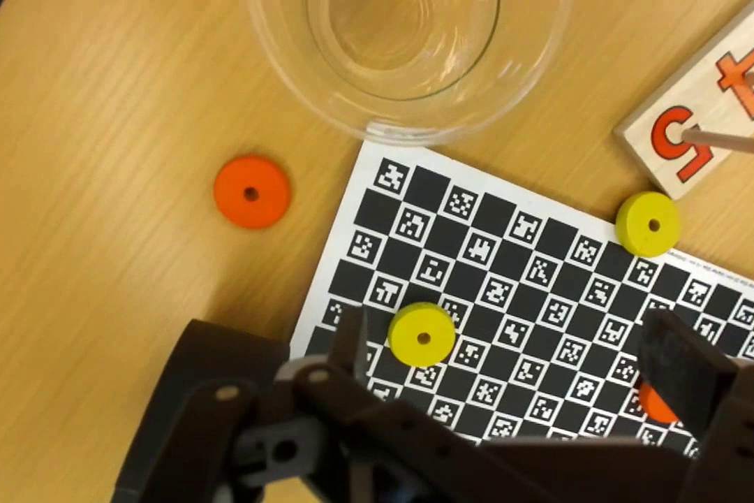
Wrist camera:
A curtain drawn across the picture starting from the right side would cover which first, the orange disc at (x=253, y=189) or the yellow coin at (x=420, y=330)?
the yellow coin

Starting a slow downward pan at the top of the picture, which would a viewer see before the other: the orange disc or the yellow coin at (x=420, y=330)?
the orange disc

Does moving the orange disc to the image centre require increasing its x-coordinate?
yes

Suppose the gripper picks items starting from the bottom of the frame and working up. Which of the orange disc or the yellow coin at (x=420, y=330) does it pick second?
the orange disc

